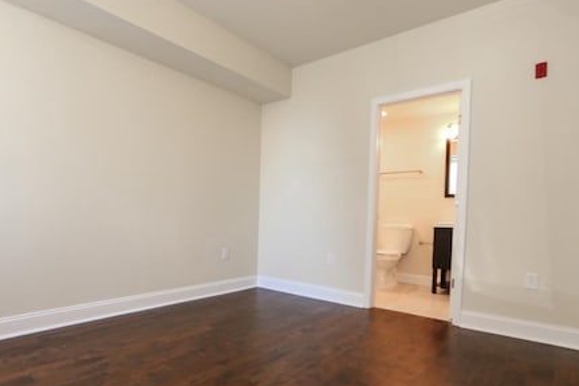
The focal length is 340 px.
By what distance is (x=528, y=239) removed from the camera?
2380 millimetres

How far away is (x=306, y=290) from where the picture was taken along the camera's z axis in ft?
11.5

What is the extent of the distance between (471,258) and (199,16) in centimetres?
292

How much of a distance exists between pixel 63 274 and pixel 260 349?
1.58 meters

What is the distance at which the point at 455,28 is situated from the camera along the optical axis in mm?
2833

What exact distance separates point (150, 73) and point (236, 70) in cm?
74

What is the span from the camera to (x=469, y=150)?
2664 millimetres

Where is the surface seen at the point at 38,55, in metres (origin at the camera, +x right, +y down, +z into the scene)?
(-1.70, -0.91, 2.40)

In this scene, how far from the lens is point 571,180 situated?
2281 mm

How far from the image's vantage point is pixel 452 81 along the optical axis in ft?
9.19

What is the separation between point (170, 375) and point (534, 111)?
291 centimetres

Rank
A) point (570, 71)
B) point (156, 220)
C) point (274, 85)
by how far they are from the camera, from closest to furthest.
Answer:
point (570, 71), point (156, 220), point (274, 85)

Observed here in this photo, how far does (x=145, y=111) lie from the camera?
117 inches

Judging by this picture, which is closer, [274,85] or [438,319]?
[438,319]

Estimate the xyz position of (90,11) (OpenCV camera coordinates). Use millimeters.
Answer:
(-1306, -1172, 2351)

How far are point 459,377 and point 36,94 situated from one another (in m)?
3.19

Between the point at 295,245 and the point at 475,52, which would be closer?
the point at 475,52

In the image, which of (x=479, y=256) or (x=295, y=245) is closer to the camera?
(x=479, y=256)

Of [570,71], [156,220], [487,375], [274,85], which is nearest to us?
[487,375]

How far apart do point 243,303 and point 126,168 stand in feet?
5.20

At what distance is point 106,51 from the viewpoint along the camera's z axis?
2746 millimetres

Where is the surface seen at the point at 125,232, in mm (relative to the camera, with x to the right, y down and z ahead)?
(-1375, 347, 2799)

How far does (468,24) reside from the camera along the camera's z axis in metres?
2.77
